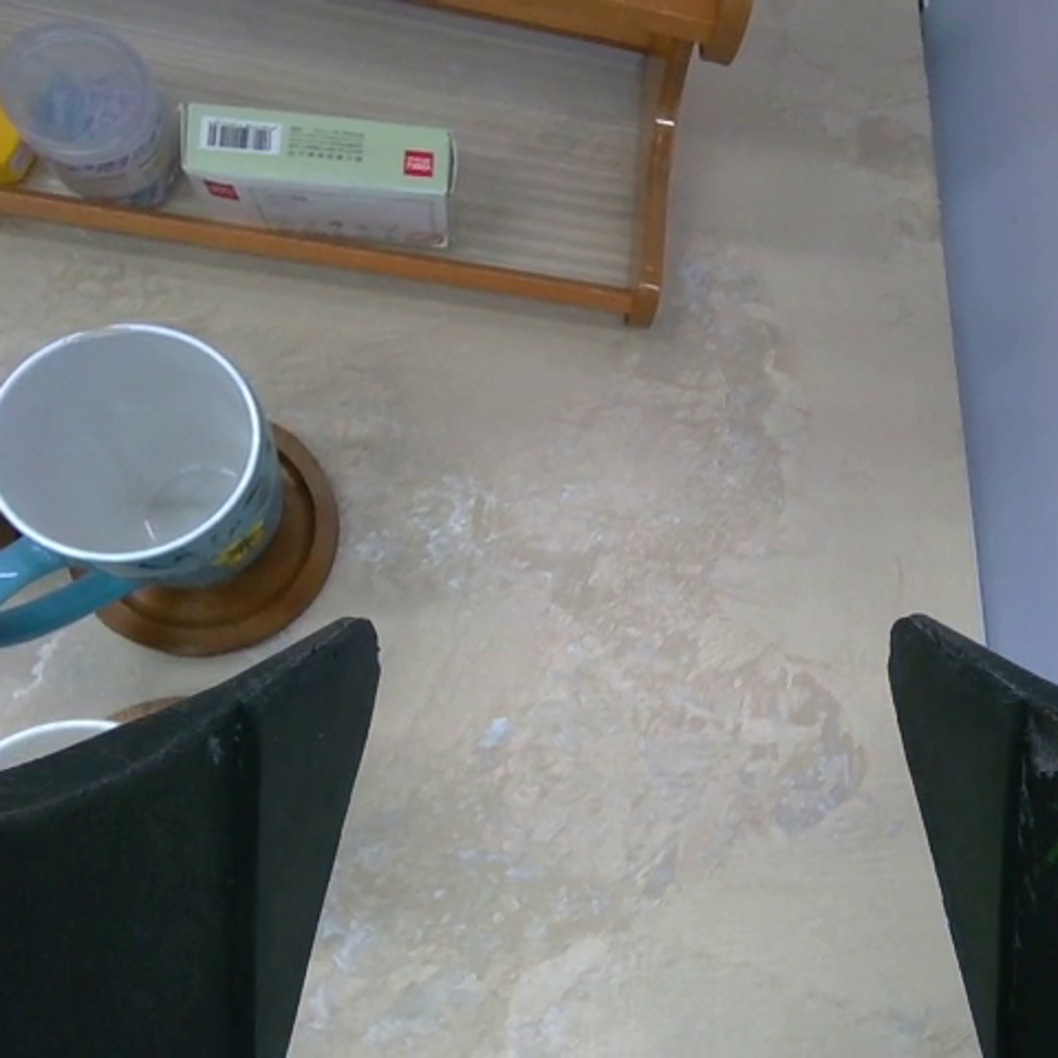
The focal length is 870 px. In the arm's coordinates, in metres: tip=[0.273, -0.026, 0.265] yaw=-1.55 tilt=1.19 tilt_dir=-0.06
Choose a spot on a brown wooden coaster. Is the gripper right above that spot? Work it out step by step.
Brown wooden coaster: pixel (190, 622)
Going straight down, the gripper lands at: (526, 735)
Offset right in the picture ≈ -0.144 m
Offset up in the picture ≈ 0.044 m
Picture right, in the arm's axes = (cos(yaw), sin(yaw)) = (cos(-1.55), sin(-1.55)) = (0.021, -1.000)
Picture up, in the arm's axes = (-sin(yaw), cos(yaw)) = (1.000, 0.021)
Move = offset right × picture right + offset up × picture up = -0.144 × (0.021, -1.000) + 0.044 × (1.000, 0.021) = (0.041, 0.145) m
New position = tip + move = (0.273, -0.026) + (0.041, 0.145) = (0.314, 0.119) m
Length of the move = √(0.041² + 0.145²) = 0.151 m
Lined up (within 0.02 m)? 0.151 ≥ 0.02, so no
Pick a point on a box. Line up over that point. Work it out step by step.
Box: pixel (342, 177)
Going straight down, the gripper lands at: (526, 735)
Offset right in the picture ≈ -0.092 m
Offset up in the picture ≈ 0.231 m
Picture right, in the arm's axes = (cos(yaw), sin(yaw)) = (cos(-1.55), sin(-1.55)) = (0.021, -1.000)
Picture up, in the arm's axes = (-sin(yaw), cos(yaw)) = (1.000, 0.021)
Move = offset right × picture right + offset up × picture up = -0.092 × (0.021, -1.000) + 0.231 × (1.000, 0.021) = (0.229, 0.097) m
New position = tip + move = (0.273, -0.026) + (0.229, 0.097) = (0.502, 0.071) m
Length of the move = √(0.229² + 0.097²) = 0.249 m
Lined up to begin with (within 0.02 m)? 0.249 ≥ 0.02, so no
